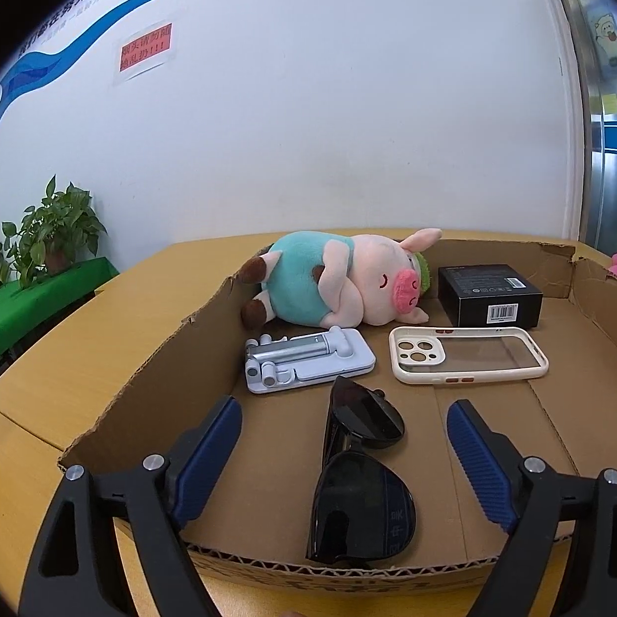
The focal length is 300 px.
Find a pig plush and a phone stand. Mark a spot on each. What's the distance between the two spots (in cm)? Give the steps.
Pig plush: pixel (341, 281), depth ≈ 27.5 cm
Phone stand: pixel (304, 360), depth ≈ 24.6 cm
Difference across the image ≈ 7.4 cm
Depth difference = 27.5 - 24.6 = 2.9 cm
Distance = √(difference across the image² + depth difference²) = √(7.4² + 2.9²) = 7.9 cm
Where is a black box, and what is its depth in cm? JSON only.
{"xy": [490, 295], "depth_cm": 27.9}
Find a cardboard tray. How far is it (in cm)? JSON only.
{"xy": [154, 384], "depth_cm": 14.0}
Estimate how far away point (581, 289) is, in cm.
33.3
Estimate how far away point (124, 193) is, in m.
0.780
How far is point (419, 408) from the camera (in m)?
0.213
